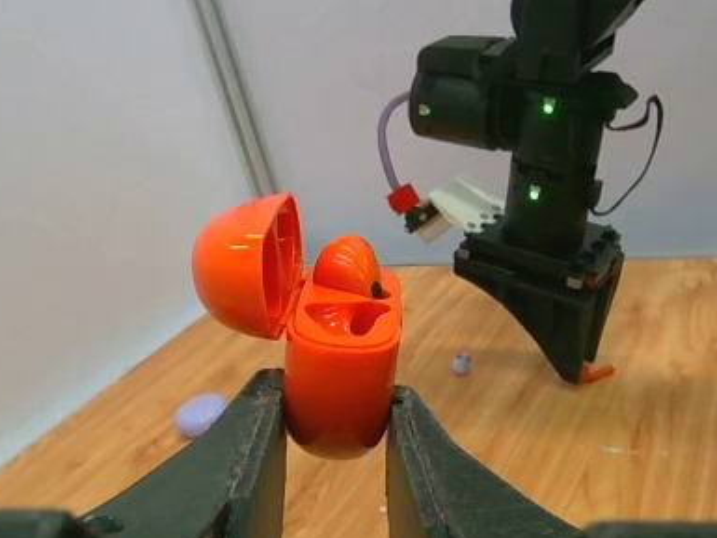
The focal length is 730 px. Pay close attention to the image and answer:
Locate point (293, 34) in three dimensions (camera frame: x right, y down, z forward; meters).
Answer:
(-0.081, -0.290, 0.913)

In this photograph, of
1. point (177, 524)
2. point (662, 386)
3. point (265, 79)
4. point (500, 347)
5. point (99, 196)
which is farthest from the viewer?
point (265, 79)

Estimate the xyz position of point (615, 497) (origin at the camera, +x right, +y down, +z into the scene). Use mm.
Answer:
(153, 136, 429)

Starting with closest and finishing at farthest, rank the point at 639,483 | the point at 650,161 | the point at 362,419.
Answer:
the point at 362,419, the point at 639,483, the point at 650,161

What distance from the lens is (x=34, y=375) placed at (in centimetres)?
73.6

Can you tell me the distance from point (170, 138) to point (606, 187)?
20.34 inches

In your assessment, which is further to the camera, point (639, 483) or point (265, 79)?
point (265, 79)

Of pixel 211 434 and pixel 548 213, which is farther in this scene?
pixel 548 213

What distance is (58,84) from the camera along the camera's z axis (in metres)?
0.771

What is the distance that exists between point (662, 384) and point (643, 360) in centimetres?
3.6

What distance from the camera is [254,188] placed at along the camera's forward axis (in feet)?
3.356

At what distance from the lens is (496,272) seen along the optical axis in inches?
20.19

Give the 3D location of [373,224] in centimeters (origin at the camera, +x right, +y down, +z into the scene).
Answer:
(1.9, -5.9, 97.8)

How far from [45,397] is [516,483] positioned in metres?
0.514

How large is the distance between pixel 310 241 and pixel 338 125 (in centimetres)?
18.4

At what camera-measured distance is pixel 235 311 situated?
0.130 meters

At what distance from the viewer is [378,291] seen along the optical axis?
0.136m

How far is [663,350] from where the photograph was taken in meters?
0.558

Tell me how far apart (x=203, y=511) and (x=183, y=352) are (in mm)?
750

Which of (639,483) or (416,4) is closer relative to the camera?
(639,483)

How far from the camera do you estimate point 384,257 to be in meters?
0.992

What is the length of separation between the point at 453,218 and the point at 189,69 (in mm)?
526

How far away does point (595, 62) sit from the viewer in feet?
1.473
